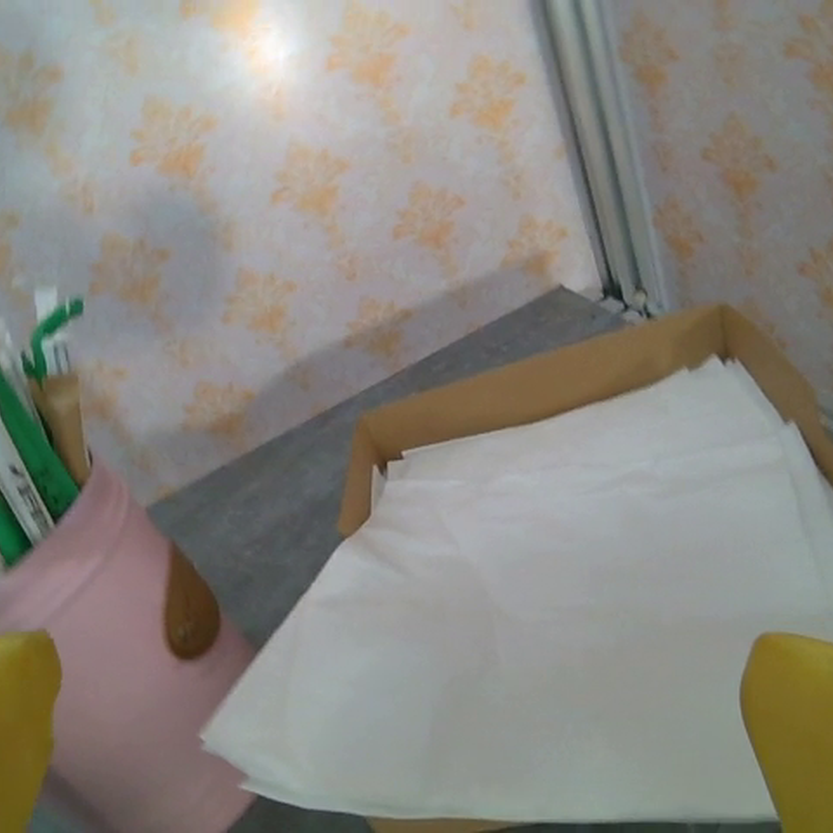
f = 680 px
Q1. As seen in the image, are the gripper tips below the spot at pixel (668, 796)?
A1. No.

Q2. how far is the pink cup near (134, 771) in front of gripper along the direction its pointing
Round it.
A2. Approx. 0.10 meters.

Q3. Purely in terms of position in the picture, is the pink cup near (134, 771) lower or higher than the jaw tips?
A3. Lower.

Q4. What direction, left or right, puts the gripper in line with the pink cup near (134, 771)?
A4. Left.

